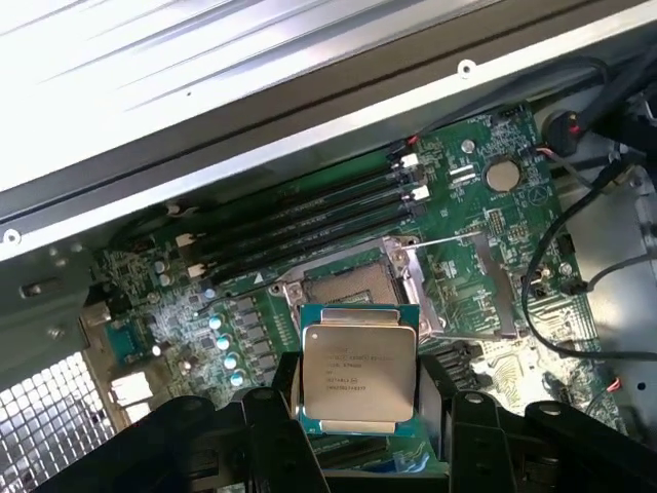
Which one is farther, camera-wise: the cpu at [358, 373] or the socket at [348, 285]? Farther: the socket
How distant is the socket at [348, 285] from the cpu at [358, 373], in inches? Estimated: 5.0 inches.
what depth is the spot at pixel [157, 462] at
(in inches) That's 3.2 inches.
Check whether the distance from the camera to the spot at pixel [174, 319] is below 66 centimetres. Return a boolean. True
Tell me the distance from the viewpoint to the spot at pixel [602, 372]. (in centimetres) 26.5 centimetres from the camera.
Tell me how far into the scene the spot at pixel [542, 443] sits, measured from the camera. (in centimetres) 9.1 centimetres.
